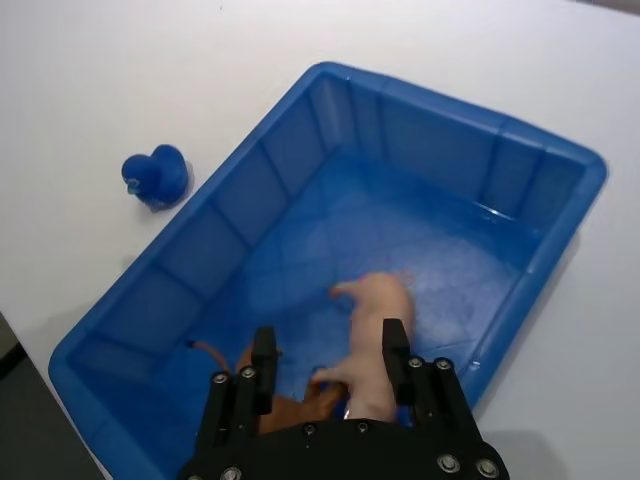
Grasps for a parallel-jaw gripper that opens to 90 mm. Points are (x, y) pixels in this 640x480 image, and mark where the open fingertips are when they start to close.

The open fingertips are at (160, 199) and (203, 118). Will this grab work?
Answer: No

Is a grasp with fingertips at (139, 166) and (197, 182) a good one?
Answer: Yes

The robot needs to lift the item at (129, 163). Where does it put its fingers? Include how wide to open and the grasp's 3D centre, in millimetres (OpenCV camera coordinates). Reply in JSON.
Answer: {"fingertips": [[139, 216], [186, 143]], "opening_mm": 73, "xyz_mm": [-124, -50, 317]}

